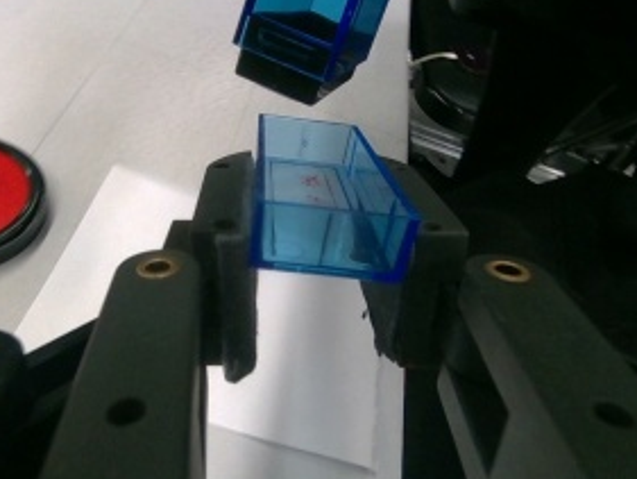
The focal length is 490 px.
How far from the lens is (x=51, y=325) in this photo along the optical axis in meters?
0.187

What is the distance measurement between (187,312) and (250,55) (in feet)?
0.183

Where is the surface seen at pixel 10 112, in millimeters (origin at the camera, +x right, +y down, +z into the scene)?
(-160, -66, 241)

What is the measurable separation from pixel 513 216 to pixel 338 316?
6.76 inches

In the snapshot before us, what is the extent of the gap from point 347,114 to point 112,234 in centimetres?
18.0

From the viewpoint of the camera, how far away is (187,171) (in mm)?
257

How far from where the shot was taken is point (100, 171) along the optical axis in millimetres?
239

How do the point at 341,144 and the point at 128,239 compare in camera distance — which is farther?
the point at 128,239

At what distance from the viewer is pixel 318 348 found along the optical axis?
223mm

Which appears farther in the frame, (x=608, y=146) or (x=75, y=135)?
(x=608, y=146)

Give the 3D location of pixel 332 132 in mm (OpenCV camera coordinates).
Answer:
(4, -30, 139)

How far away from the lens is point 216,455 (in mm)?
181

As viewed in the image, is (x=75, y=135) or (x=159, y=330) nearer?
(x=159, y=330)

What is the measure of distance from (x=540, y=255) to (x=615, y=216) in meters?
0.085

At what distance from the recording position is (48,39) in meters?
0.281

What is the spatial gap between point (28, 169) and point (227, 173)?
150 mm

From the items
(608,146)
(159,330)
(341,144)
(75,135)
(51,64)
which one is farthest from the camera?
(608,146)

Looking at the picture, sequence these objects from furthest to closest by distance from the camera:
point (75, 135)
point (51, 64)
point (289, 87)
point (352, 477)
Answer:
point (51, 64), point (75, 135), point (352, 477), point (289, 87)

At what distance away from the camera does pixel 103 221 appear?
0.730 ft

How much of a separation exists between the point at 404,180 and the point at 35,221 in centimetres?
16.6

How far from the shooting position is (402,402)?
0.222 meters

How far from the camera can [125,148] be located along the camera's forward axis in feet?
0.827

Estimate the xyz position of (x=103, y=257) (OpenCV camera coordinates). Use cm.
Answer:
(-9.6, 0.8, 21.2)
